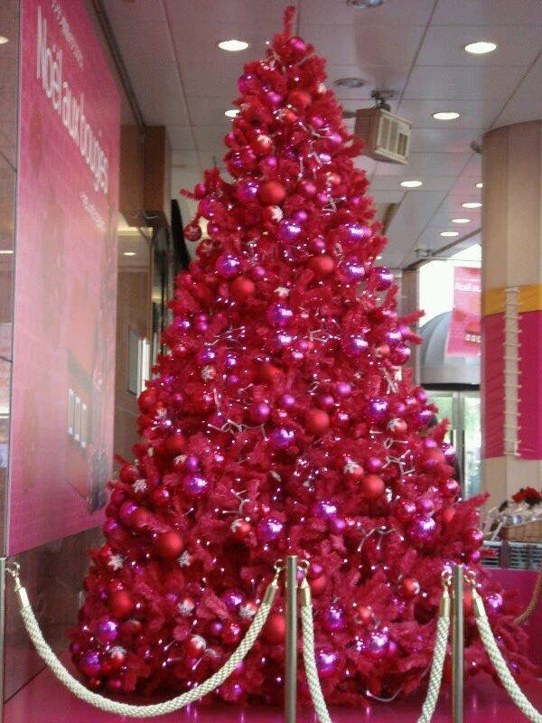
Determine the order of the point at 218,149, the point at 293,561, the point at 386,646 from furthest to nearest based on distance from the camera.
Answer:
the point at 218,149 > the point at 386,646 > the point at 293,561

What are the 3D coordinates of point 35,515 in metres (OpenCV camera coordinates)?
(-0.96, 0.63, 4.55)

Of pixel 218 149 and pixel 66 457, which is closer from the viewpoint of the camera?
pixel 66 457

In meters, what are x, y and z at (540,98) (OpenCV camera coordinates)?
(2.13, -2.07, 8.80)

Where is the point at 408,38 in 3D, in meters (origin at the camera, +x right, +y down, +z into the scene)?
(0.92, -2.16, 7.47)

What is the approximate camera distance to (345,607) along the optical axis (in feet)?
11.9

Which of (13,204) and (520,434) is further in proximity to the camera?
(520,434)

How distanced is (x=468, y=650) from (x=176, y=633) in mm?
974

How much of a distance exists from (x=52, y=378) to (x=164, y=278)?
6644 mm

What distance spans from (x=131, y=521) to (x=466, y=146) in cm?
727

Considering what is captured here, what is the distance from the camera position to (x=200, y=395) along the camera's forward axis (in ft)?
12.5

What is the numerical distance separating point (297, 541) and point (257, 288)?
898mm

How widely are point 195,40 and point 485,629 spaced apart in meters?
5.49

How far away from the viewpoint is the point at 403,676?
12.3 feet

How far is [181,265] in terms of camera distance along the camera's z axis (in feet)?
48.1

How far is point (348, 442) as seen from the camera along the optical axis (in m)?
3.79

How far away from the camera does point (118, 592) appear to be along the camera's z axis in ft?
12.1

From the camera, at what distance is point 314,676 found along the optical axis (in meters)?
2.97

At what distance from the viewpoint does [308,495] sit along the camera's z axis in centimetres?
379

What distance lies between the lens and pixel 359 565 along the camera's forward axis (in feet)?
12.4

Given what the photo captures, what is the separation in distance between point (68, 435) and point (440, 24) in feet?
12.4

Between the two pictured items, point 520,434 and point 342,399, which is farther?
point 520,434

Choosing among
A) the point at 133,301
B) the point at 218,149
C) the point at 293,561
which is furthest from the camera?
the point at 218,149
